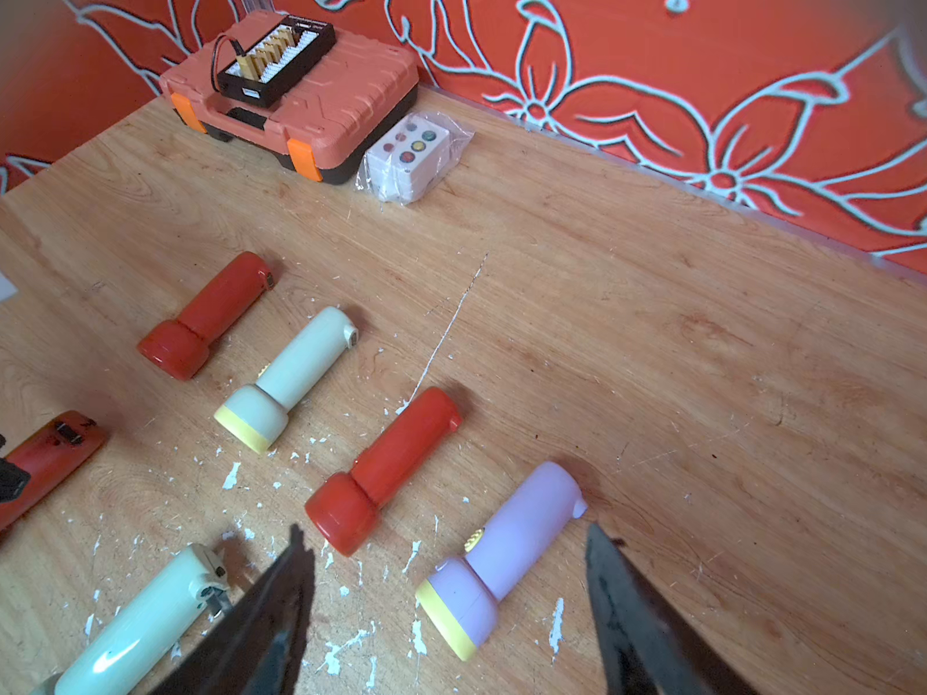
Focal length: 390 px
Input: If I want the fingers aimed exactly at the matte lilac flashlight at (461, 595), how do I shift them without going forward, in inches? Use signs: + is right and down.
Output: [0.3, 5.6]
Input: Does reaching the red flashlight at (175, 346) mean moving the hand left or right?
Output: left
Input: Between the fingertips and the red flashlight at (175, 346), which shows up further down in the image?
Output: the fingertips
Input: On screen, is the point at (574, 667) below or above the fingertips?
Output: below
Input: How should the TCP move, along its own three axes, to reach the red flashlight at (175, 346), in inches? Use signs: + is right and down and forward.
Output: [-8.9, 2.4, 8.7]
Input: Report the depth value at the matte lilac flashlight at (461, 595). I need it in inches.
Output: 9.1
